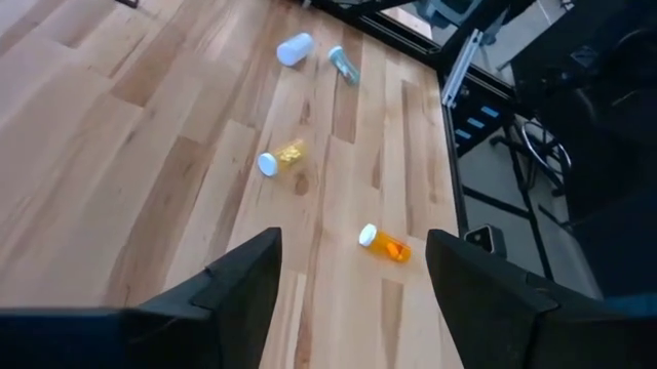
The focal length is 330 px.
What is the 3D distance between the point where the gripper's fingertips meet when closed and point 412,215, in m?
0.38

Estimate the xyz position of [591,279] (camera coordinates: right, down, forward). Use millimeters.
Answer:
(1627, 574, 2049)

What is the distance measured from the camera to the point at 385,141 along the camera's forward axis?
1.725ft

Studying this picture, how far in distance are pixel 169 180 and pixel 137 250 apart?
3.08 inches

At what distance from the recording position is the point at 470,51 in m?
0.65

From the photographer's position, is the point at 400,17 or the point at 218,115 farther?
the point at 400,17

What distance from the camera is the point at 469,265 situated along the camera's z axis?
3.20 inches

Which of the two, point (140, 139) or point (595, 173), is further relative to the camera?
point (595, 173)

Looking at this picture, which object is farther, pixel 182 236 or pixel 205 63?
pixel 205 63

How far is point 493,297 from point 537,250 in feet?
7.60

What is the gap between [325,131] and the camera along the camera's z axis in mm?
478

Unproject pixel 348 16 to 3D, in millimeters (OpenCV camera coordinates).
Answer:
(35, -334, 647)

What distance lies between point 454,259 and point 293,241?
0.29 meters

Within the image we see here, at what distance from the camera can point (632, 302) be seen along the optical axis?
0.70 meters

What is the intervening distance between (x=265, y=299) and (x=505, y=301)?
0.06 metres

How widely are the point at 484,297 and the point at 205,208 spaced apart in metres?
0.31

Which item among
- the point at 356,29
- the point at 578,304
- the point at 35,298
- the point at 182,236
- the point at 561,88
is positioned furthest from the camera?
the point at 561,88

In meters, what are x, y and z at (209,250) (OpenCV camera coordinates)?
(-0.118, 0.062, 0.324)

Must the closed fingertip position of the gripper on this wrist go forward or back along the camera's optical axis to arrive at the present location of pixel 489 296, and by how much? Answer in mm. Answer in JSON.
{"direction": "back", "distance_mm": 35}

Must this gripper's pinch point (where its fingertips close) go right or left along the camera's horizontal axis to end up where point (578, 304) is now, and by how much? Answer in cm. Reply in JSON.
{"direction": "right", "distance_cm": 3.6}

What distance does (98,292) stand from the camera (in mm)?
268

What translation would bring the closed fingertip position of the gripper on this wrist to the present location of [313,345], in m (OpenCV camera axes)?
(-0.027, 0.136, 0.213)

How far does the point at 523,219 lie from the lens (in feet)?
6.90

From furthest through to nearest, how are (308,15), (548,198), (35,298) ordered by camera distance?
(548,198) → (308,15) → (35,298)

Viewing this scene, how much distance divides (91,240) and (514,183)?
2.48 meters

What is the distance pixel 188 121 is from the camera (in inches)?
15.18

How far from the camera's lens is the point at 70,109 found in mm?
332
